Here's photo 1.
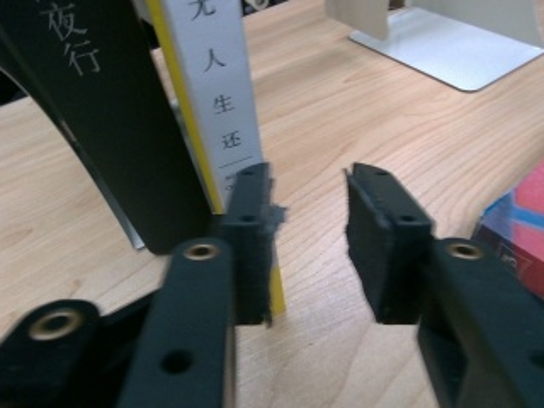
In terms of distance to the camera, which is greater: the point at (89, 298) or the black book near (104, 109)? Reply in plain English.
Probably the point at (89, 298).
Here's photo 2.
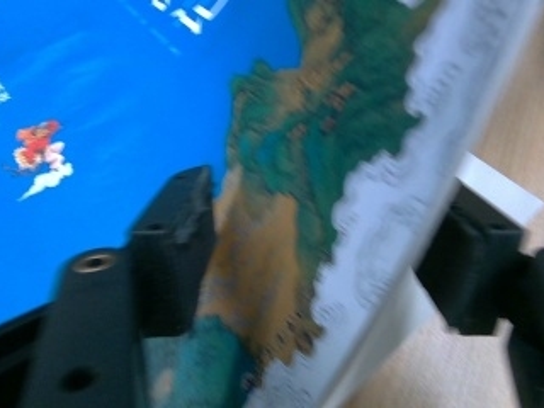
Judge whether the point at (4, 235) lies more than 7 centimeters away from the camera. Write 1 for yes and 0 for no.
1
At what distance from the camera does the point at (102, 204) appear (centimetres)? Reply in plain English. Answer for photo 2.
13.0 centimeters or so.
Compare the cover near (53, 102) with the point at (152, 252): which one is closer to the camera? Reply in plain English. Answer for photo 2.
The closer one is the point at (152, 252).
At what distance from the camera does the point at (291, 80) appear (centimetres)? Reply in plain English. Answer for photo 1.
29.8 centimeters.
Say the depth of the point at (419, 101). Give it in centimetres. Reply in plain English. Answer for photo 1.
25.5 centimeters from the camera.
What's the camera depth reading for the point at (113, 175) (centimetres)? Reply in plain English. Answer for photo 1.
About 15.7 centimeters from the camera.
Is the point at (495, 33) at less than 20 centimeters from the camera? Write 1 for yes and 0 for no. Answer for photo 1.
0
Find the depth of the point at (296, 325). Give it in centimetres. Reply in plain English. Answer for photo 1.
It's 16.2 centimeters away.
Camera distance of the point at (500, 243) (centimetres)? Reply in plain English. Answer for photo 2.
The point at (500, 243) sits about 6.3 centimeters away.
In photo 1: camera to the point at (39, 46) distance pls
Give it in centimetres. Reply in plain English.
The point at (39, 46) sits about 11.6 centimeters away.
